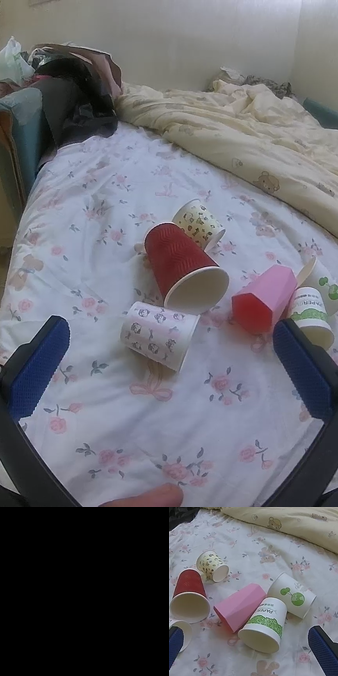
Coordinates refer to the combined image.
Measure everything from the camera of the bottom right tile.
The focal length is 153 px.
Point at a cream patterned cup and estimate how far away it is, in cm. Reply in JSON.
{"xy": [212, 566], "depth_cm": 38.0}
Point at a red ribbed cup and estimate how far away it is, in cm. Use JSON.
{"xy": [189, 593], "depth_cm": 28.0}
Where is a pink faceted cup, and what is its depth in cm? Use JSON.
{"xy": [239, 606], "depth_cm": 27.3}
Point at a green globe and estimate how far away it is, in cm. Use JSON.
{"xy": [294, 596], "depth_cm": 26.5}
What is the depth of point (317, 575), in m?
0.336
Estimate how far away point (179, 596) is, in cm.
27.8
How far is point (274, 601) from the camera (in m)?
0.267
